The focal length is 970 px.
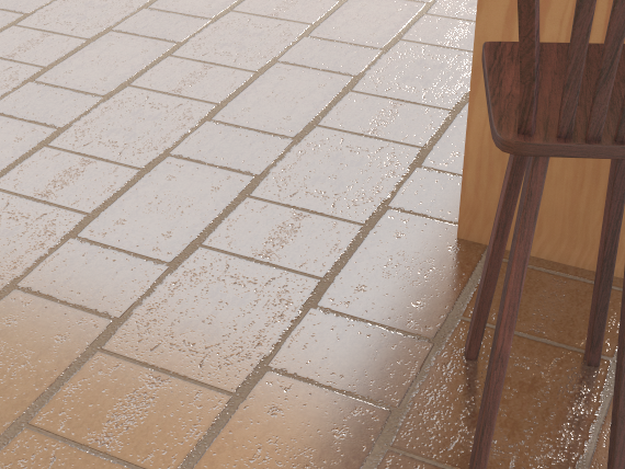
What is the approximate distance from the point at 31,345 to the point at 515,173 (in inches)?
53.0

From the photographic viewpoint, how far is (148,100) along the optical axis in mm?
3722

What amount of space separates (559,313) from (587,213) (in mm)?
295

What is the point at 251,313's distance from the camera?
266 centimetres

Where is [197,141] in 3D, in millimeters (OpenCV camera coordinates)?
(-406, -328, 3449)

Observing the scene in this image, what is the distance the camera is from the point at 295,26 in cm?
427

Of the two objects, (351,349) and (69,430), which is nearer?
(69,430)

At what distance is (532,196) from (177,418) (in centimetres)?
103

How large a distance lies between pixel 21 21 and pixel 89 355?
93.0 inches

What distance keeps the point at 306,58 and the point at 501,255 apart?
1.97 m

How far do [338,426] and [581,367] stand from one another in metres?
0.65

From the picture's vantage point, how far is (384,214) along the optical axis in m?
3.05

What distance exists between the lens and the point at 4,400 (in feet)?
7.87

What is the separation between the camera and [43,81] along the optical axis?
152 inches

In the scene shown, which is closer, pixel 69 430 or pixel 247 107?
pixel 69 430

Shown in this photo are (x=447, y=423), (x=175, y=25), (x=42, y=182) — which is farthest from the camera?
(x=175, y=25)

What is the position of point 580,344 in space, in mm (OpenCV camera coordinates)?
(698, 287, 2535)

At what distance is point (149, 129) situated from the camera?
3.53 metres

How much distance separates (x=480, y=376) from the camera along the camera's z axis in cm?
244

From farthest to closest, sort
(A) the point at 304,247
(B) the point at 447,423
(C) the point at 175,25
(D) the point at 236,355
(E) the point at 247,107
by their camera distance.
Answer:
(C) the point at 175,25, (E) the point at 247,107, (A) the point at 304,247, (D) the point at 236,355, (B) the point at 447,423

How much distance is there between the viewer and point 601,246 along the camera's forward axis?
222 cm

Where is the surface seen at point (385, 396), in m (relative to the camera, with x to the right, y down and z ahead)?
(0.18, 0.40, 2.39)

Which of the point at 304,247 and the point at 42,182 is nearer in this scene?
the point at 304,247
